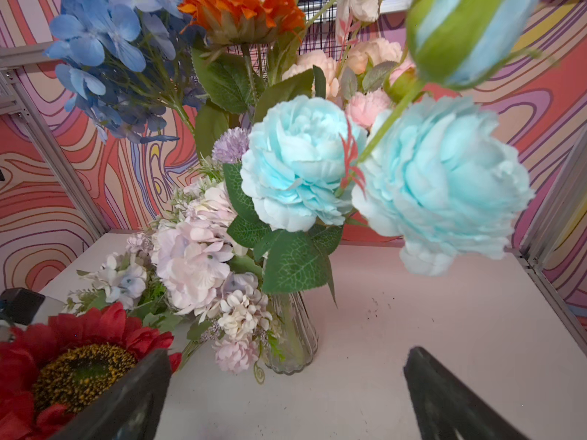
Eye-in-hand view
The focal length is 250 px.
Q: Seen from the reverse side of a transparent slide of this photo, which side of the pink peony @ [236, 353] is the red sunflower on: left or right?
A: right
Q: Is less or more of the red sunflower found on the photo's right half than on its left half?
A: less
